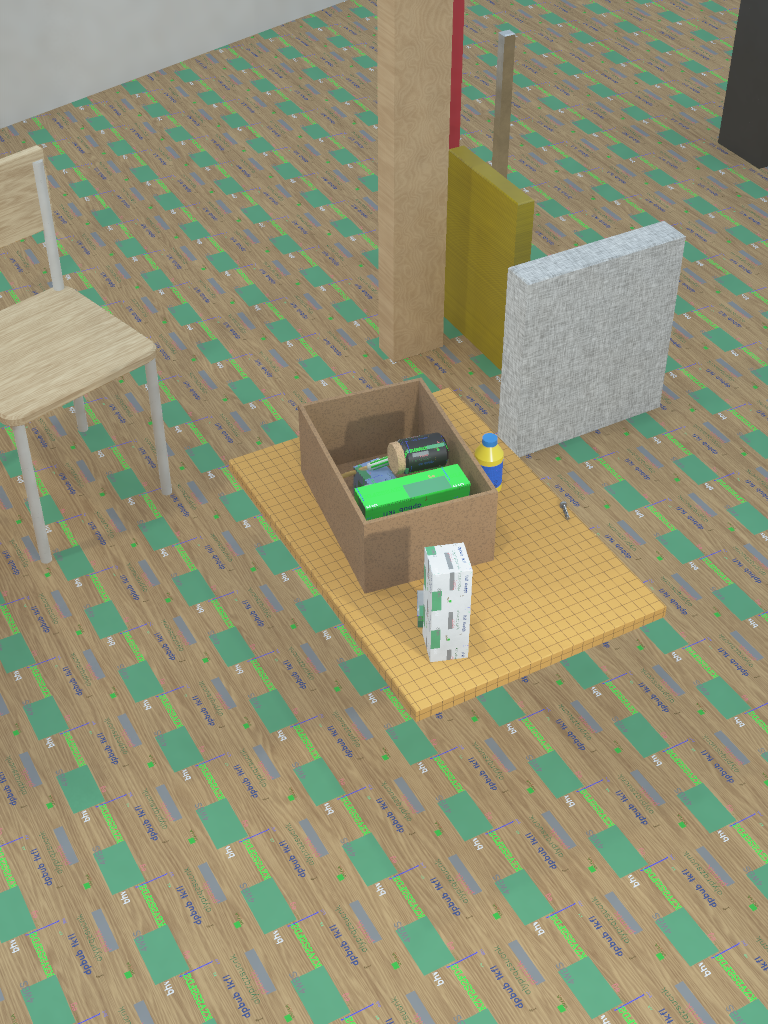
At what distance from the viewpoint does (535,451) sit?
397.1cm

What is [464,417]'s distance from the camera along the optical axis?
3.092 m

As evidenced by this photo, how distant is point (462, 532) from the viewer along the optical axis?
267.5 cm

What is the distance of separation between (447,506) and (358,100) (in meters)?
3.411

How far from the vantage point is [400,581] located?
2698 mm

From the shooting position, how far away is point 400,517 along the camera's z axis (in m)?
2.595

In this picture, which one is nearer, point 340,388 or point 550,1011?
point 550,1011

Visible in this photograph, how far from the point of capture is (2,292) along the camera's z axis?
15.068 feet

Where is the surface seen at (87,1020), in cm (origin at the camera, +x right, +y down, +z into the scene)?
(-55.1, 94.5, 269.8)

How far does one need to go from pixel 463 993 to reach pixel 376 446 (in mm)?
1081

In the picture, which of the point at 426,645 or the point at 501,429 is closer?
the point at 426,645

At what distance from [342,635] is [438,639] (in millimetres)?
953

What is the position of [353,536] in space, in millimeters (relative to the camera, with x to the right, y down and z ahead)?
(-56, 45, 2664)

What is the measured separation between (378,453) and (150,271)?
196.7cm

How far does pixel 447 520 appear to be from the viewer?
2642 mm

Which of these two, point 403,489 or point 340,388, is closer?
point 403,489

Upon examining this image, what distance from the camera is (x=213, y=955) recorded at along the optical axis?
9.189 feet
